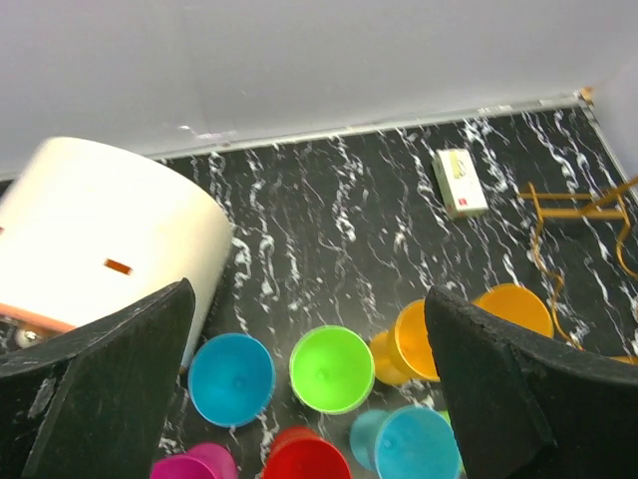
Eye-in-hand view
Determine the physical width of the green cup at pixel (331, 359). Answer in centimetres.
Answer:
approx. 8.4 cm
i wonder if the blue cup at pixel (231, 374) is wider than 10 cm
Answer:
no
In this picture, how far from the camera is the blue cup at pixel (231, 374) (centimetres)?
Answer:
approx. 46.4 cm
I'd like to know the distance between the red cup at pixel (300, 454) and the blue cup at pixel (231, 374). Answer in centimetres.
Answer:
approx. 12.1 cm
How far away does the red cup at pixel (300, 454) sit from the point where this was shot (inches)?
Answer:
approx. 15.8 in
